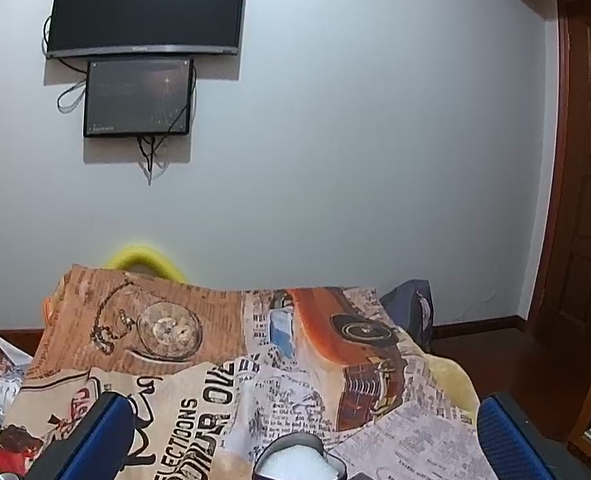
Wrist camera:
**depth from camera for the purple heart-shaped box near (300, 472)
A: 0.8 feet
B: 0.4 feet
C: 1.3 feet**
C

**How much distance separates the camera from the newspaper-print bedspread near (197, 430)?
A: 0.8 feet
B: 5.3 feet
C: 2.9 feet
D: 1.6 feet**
D

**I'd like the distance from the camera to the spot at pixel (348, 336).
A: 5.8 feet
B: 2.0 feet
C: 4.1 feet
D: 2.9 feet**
D

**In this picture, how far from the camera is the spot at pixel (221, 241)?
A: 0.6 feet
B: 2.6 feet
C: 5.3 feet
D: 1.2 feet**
C

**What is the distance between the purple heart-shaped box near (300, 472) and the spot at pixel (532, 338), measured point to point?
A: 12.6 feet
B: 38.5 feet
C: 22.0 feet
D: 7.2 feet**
D

